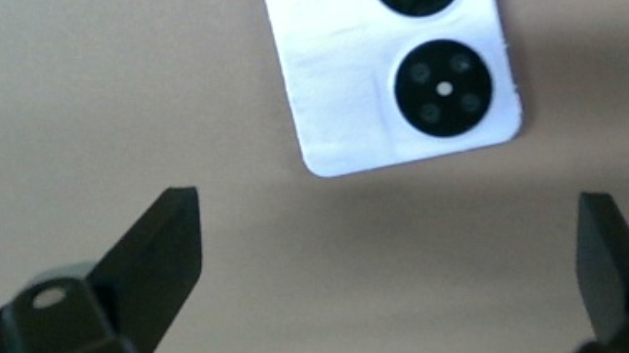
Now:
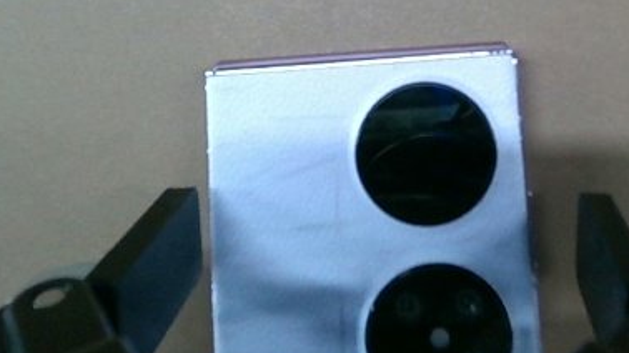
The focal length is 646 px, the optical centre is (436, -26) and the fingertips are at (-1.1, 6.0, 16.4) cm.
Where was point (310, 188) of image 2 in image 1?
[339, 4]
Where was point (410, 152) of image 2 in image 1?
out of view
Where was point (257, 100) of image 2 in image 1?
out of view
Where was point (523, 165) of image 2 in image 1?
out of view
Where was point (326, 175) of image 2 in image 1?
out of view
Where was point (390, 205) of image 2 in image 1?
[397, 6]
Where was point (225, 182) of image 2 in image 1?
[280, 9]
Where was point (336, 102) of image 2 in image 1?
out of view
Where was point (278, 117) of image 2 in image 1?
out of view
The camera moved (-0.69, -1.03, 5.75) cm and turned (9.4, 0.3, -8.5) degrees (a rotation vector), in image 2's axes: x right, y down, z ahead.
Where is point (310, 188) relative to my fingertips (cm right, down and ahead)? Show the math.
Match in image 1: (339, 4)
Lens distortion: small
Corrected for the turn = (339, 4) rotated by (-9.4, -0.3, 8.5) degrees = (322, 96)
Shift in y = 96 - 188 = -92 px
Pixels from centre = 96 - (-26) = 122 px
Depth = (focal length × move down - pixels from centre × move ahead) / shift = (646 × (-1.03) - 122 × 5.75) / (-92) = (-665.38 - 701.5) / (-92) = -1366.88 / (-92) = 14.9 cm
Right of the camera = (x - centre x) × depth / focal length = (310 - 436) × 14.9 / 646 = -2.9 cm
Down from the camera = (y - centre y) × depth / focal length = (188 - (-26)) × 14.9 / 646 = 4.9 cm
Offset = (right, down, depth) - fingertips = (-2.9, 4.9, 14.9) - (-1.1, 6.0, 16.4) = (-1.8, -1.1, -1.5) cm
If I closed now, would that point be between the fingertips? maybe
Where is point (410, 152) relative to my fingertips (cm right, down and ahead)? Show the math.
Match in image 1: out of view, so can't triangulate
Depth ≈ 14.6 cm
Right of the camera = (x - centre x) × depth / focal length = (410 - 436) × 14.6 / 646 = -0.6 cm
Down from the camera = (y - centre y) × depth / focal length = (152 - (-26)) × 14.6 / 646 = 4.0 cm
Offset = (right, down, depth) - fingertips = (-0.6, 4.0, 14.6) - (-1.1, 6.0, 16.4) = (0.5, -2.0, -1.8) cm
If I closed now, would that point be between the fingertips? no
